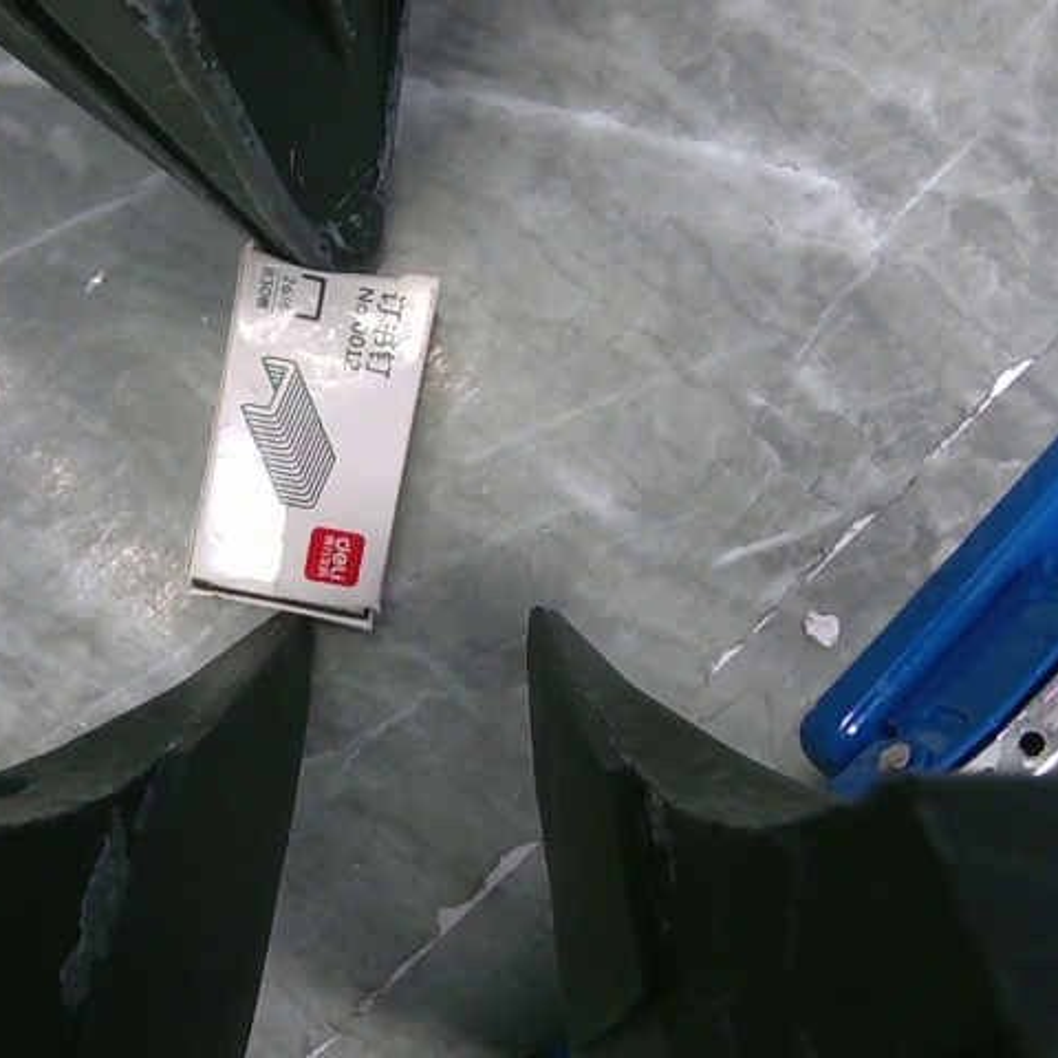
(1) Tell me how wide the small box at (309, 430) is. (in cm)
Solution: That'd be about 3.2 cm.
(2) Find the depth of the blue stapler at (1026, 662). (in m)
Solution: 0.130 m.
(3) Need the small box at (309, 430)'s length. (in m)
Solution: I make the small box at (309, 430) about 0.056 m.
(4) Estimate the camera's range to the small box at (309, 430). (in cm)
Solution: Around 14.4 cm.
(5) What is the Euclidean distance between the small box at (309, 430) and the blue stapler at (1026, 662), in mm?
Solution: Roughly 117 mm in a straight line.
